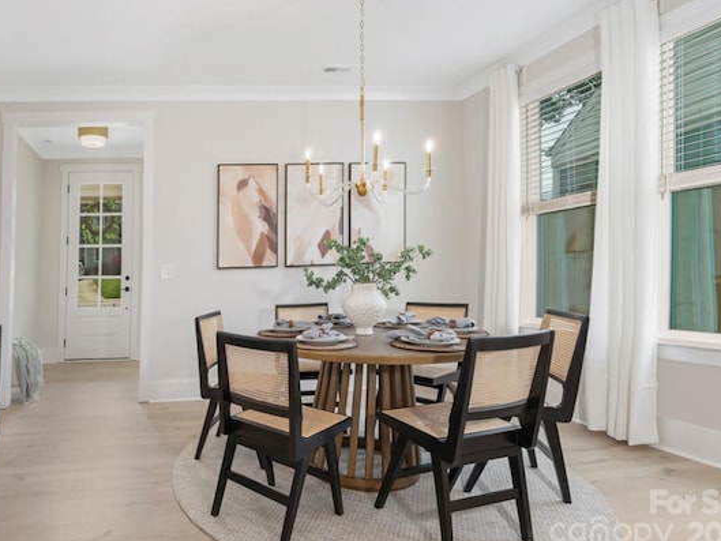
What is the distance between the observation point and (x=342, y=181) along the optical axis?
423 cm

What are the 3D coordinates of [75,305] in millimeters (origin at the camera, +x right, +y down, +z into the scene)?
(-3374, 420, 5731)

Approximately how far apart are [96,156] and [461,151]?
4309 mm

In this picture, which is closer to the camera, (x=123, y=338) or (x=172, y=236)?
(x=172, y=236)

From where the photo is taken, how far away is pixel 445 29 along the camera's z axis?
3.25m

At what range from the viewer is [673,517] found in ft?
6.81

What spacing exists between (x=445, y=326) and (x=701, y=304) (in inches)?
57.6

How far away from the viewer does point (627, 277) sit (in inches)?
113

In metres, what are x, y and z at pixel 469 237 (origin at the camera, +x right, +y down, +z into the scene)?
(0.96, -0.29, 4.32)

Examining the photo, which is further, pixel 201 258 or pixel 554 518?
pixel 201 258

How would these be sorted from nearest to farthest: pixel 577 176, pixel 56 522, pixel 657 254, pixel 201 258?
pixel 56 522 → pixel 657 254 → pixel 577 176 → pixel 201 258

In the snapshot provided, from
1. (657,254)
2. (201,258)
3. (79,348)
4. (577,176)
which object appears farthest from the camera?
(79,348)

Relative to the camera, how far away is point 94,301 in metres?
5.78

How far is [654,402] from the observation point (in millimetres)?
2809

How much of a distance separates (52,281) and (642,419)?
6.03 meters

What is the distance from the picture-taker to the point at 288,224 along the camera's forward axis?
4160mm

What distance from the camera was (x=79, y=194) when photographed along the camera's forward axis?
582 centimetres

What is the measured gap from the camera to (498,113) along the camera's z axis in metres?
3.85

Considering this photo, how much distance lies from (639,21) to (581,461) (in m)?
2.48

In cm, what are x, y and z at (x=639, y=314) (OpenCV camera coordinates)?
(158, 25, 278)

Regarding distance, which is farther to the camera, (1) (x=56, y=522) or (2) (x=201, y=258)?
(2) (x=201, y=258)

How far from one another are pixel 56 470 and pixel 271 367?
1.64m

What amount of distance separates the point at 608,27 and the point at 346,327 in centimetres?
239
